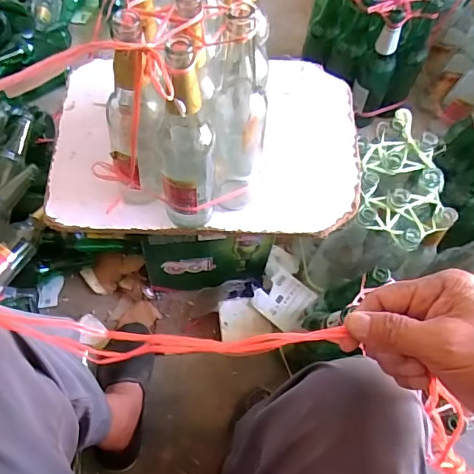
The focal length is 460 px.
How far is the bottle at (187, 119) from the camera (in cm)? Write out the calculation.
Opposite edges: (187, 36), (187, 227)
Physical size ≈ 22.0 cm
Size in the image = 227 − 36 = 191 px
Depth = focal length × physical size ÷ size in the image = 460 × 22.0 ÷ 191 = 53.0 cm
